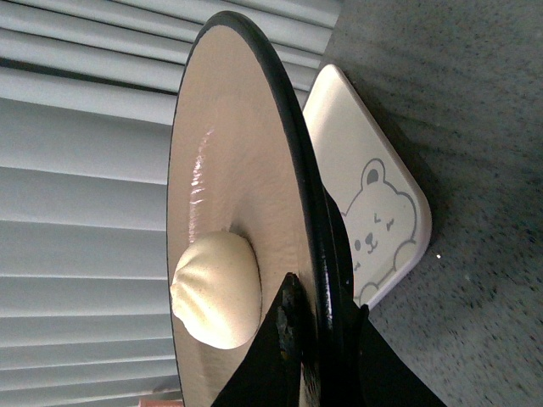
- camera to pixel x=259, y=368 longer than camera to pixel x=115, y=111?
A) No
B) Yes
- A) No
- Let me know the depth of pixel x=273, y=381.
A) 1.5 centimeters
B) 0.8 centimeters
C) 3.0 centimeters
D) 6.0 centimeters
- D) 6.0 centimeters
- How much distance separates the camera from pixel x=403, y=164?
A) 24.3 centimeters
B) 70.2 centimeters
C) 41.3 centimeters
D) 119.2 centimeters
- A) 24.3 centimeters
